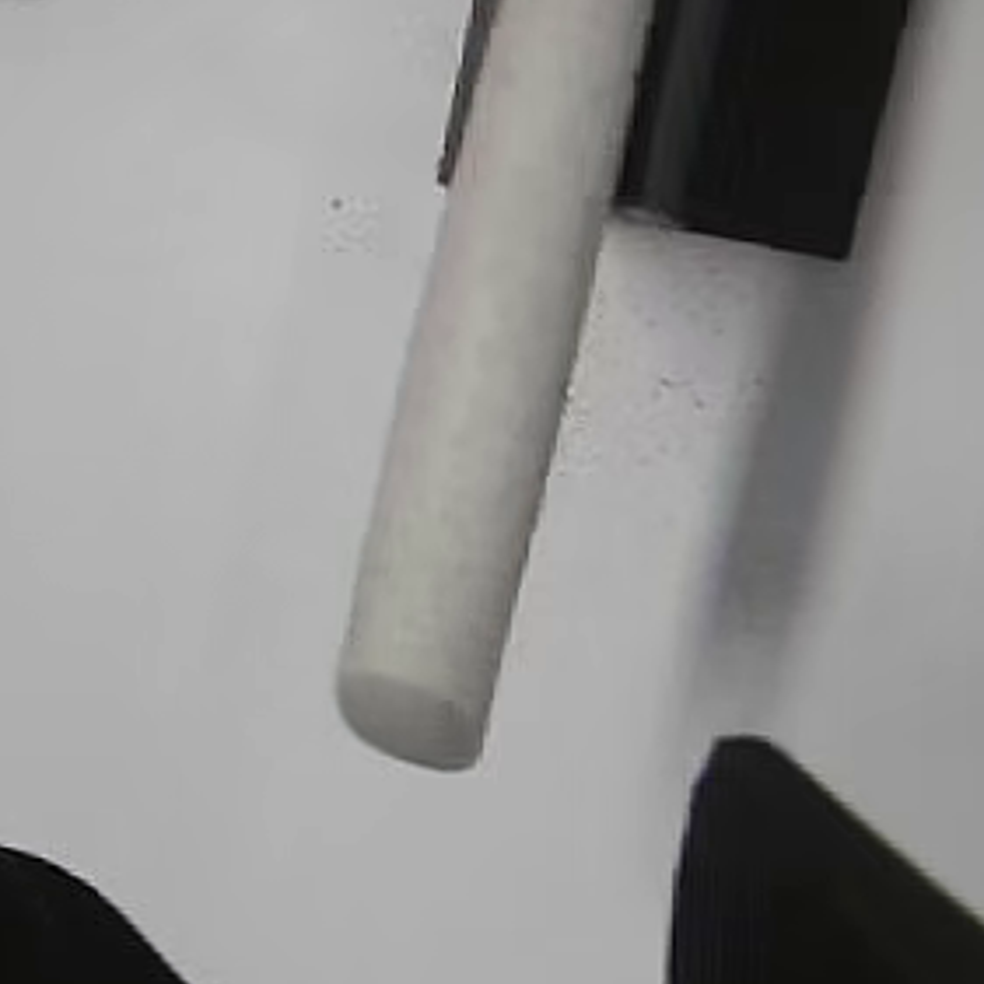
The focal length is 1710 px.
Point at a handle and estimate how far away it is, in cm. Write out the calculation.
Pixel: (551, 106)
Endpoints: (443, 232), (593, 267)
Size in pixels = √((593 - 443)² + (267 - 232)²) = 154 px
Physical size ≈ 1.7 cm
Distance from the camera = focal length · physical size / size in pixels = 1710 · 1.7 / 154 = 18.9 cm
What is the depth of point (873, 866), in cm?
9.9
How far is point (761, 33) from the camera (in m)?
0.314
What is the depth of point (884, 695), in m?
0.330
